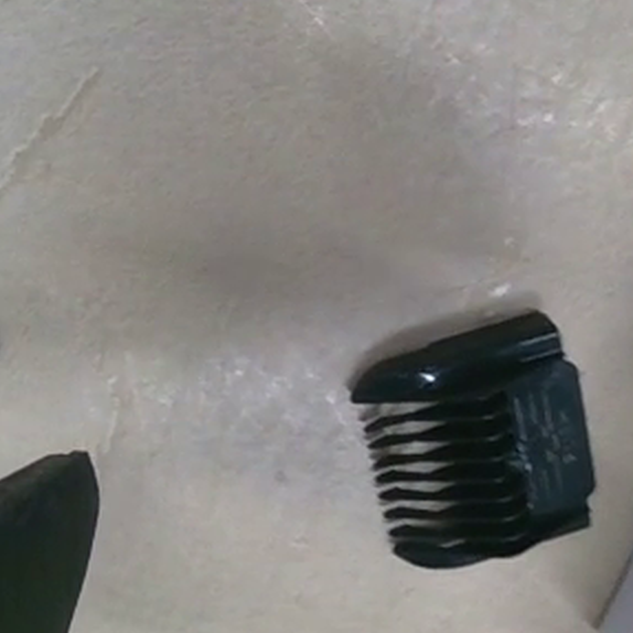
Let's figure out how wide the black comb attachment at column 468, row 402 is. Use cm. Just the number.
4.4

the depth at the black comb attachment at column 468, row 402, in cm? Just the number.
18.8

